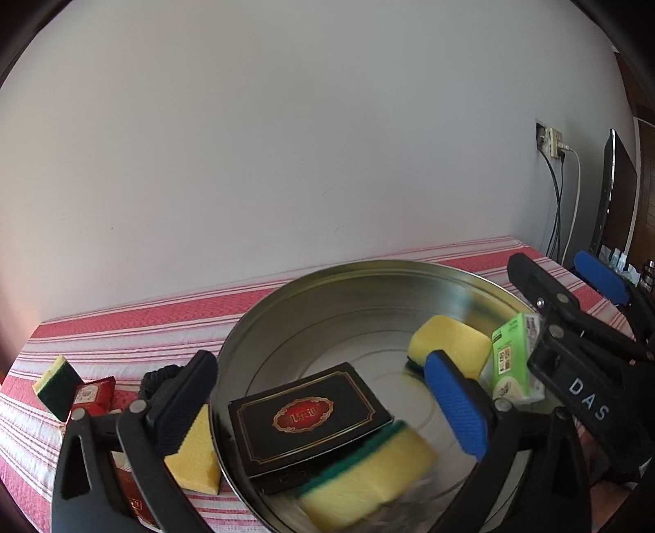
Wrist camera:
Query: What is the depth value of the striped cloth at pixel (123, 328)?
Result: 297 millimetres.
Query: What is the depth value of point (191, 259)?
Result: 359 millimetres.
Query: What is the depth value of point (260, 374)?
Result: 207 millimetres.
Query: What is the depth value of point (152, 312)?
Result: 332 millimetres.
Query: What is the depth value of point (130, 124)?
Result: 230 millimetres.
Query: What is the depth value of point (191, 292)?
Result: 379 millimetres.
Query: How far is point (191, 259) from the striped cloth at pixel (123, 328)?
Result: 161 millimetres.
